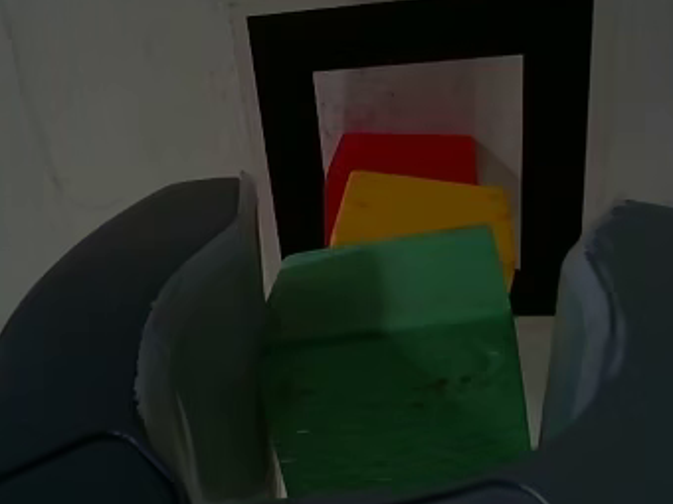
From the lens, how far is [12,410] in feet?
0.240

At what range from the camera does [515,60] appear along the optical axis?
0.744 ft

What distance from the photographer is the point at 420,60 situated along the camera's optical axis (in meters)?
0.230

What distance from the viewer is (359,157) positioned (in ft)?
0.750

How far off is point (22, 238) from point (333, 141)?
12.3 cm

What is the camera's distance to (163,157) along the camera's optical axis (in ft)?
0.835

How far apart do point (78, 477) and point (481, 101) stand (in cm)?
19.1

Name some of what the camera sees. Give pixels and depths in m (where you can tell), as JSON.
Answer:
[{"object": "red cube", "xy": [402, 159], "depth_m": 0.227}, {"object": "green cube", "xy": [394, 362]}, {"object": "yellow cube", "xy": [426, 206]}]

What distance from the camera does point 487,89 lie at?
0.232 m

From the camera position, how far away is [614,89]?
228mm

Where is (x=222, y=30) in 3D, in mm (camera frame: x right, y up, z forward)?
(-35, 67, 233)

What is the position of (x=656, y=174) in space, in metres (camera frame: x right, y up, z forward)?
(0.094, 0.023, 0.237)

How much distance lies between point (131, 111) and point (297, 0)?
0.216 ft

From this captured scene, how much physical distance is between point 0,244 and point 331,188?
13.9cm

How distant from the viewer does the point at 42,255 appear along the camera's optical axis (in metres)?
0.280
